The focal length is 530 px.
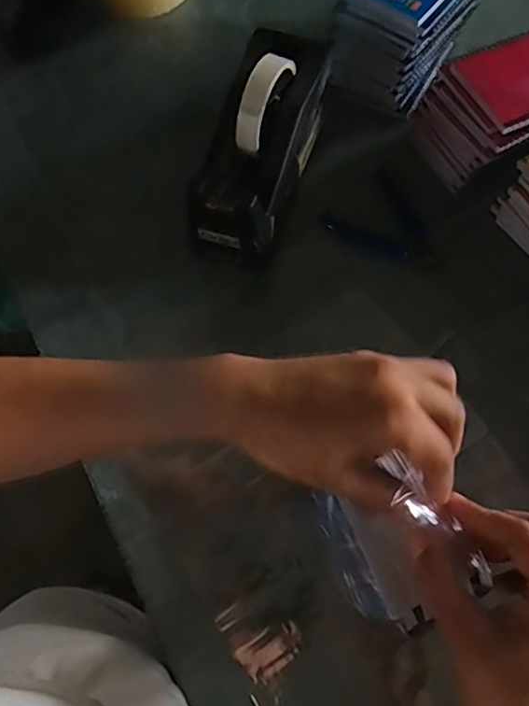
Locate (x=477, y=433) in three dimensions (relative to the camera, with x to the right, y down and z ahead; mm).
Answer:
(171, 65, 421)

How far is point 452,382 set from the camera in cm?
26.3

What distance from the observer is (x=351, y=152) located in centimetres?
54.8

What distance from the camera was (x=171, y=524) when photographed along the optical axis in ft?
1.36

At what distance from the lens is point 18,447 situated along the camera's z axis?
0.906 ft

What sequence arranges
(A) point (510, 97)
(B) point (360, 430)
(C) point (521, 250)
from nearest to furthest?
(B) point (360, 430) < (A) point (510, 97) < (C) point (521, 250)

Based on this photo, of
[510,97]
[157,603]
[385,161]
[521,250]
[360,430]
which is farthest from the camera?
[385,161]

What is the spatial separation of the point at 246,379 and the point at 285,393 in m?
0.02

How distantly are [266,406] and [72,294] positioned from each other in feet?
1.00

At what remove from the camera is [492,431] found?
424 mm

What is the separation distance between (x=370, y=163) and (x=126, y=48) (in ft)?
1.04

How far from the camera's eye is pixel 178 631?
387mm

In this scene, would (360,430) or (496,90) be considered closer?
(360,430)

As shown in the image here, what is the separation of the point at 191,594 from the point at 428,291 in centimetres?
31.1

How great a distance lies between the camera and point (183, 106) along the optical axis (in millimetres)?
565

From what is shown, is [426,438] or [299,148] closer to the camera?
[426,438]

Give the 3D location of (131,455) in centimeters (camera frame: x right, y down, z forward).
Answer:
(-10.5, 8.1, 43.3)

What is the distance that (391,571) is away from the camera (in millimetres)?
278

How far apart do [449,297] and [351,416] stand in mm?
281

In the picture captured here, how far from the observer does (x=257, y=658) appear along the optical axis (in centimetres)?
38.0

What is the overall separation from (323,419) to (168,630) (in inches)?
9.76

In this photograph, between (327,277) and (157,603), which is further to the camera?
(327,277)

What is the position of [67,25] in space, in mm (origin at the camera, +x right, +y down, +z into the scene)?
(-219, -366, 593)
